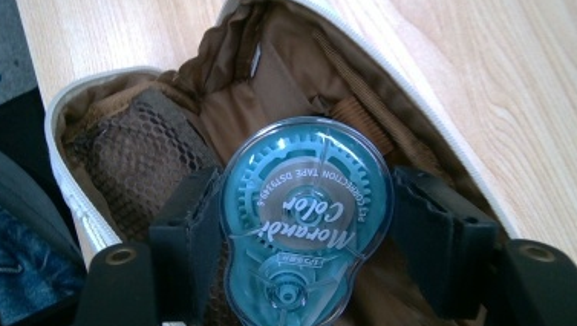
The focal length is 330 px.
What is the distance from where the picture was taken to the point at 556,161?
0.227 metres

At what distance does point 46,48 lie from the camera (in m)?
0.198

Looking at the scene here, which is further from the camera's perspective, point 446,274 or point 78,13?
point 78,13

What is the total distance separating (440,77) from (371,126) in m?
0.135

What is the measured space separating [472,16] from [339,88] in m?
0.171

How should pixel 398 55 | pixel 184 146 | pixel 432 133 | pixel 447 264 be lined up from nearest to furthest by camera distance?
1. pixel 447 264
2. pixel 432 133
3. pixel 184 146
4. pixel 398 55

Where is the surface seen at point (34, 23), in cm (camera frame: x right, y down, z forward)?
(-15.8, -8.7, 19.9)

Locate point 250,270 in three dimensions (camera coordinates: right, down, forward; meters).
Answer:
(-0.010, 0.027, 0.082)

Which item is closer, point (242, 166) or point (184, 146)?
point (242, 166)

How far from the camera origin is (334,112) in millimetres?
126

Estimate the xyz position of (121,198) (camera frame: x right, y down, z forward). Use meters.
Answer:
(-0.065, 0.014, 0.127)

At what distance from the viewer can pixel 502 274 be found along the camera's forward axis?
0.064 metres

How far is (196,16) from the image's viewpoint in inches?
8.33

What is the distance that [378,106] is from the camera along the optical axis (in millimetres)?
114

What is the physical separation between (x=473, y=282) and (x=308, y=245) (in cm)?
3.6

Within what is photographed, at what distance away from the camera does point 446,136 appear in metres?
0.104

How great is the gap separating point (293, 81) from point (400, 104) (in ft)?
0.178

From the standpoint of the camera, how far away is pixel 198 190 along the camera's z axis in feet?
0.262

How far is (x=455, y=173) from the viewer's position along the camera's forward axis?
10.4 centimetres

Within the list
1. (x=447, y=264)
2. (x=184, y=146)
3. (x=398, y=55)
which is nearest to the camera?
(x=447, y=264)

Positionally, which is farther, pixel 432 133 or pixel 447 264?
pixel 432 133

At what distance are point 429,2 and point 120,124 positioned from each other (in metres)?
0.214

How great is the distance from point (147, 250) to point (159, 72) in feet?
0.389
